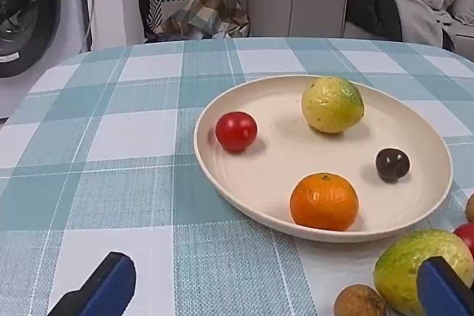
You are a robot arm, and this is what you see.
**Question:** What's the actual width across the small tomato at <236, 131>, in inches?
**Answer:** Approximately 1.2 in.

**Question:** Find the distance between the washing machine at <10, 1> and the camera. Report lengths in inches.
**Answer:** Approximately 37.6 in.

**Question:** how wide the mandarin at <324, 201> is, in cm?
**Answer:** Approximately 4.0 cm.

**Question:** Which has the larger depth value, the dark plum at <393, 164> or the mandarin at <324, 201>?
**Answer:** The dark plum.

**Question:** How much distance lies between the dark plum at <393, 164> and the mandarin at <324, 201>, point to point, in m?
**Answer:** Approximately 0.081 m.

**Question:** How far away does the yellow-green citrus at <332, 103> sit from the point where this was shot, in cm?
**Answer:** Approximately 26.0 cm.

